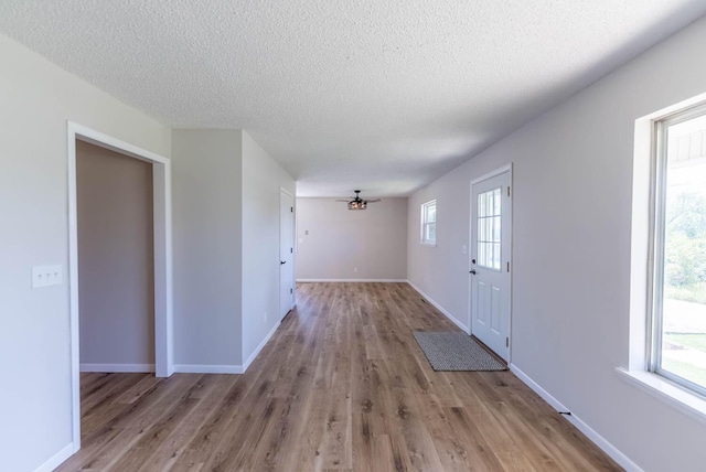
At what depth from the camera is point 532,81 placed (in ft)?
6.62

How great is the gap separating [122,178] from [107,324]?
4.71ft

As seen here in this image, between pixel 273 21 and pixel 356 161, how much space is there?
286cm

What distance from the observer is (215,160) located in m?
3.03

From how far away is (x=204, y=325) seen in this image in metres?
3.05

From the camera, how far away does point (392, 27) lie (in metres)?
1.50

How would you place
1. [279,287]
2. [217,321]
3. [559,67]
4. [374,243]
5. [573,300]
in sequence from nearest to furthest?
1. [559,67]
2. [573,300]
3. [217,321]
4. [279,287]
5. [374,243]

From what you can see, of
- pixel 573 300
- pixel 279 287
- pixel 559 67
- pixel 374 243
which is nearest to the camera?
pixel 559 67

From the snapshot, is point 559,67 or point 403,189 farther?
point 403,189

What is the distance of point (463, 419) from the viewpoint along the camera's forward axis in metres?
2.28

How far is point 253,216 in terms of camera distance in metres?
3.41

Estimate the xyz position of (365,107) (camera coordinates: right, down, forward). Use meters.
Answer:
(0.10, -1.01, 2.45)

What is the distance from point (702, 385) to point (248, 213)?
342cm

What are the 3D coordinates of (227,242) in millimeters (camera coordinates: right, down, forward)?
(-1220, 59, 3031)

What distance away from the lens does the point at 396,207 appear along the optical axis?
28.1 feet

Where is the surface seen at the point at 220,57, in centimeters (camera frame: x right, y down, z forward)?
(-75, -101, 176)

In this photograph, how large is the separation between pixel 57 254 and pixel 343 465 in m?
2.12

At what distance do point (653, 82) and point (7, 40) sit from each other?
3.36 metres

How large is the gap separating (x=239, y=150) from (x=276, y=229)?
5.28ft

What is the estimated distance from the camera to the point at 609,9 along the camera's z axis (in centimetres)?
136

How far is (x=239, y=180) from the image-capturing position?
3.03 meters

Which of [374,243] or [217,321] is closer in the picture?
[217,321]

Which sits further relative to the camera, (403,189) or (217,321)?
(403,189)
